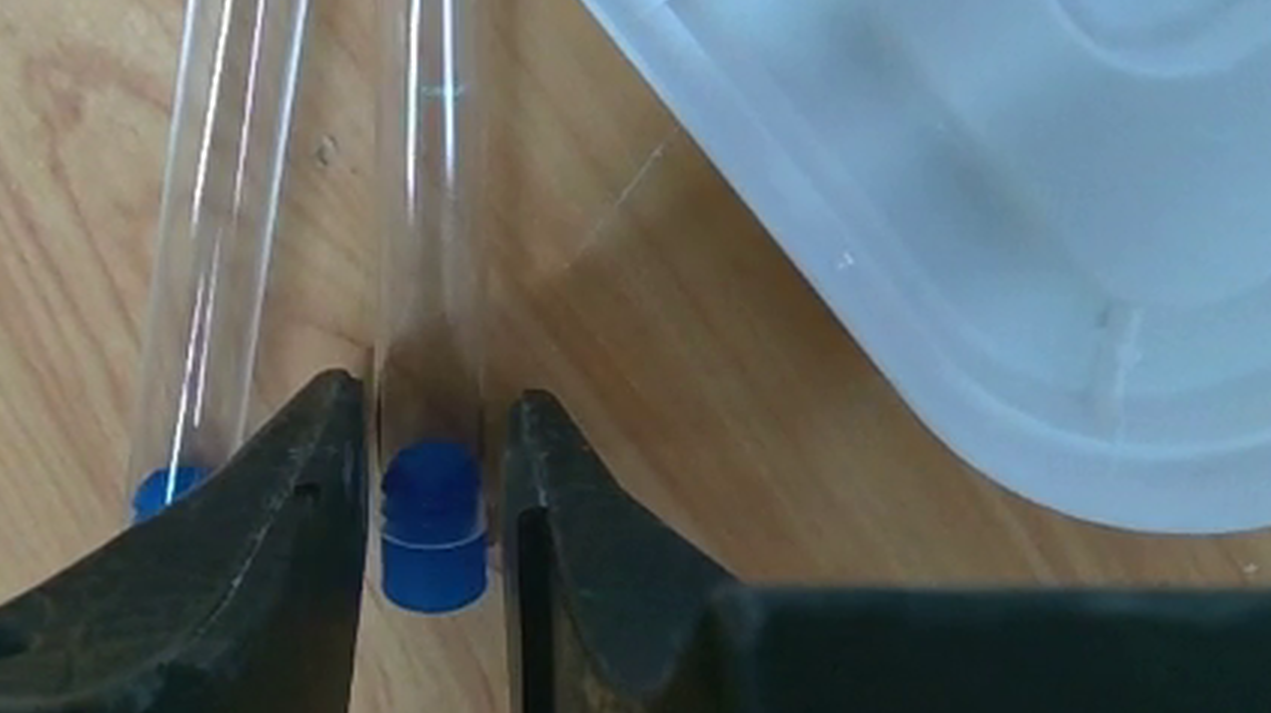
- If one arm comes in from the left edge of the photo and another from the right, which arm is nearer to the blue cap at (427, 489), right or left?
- left
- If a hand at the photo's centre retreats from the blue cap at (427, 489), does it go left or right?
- right
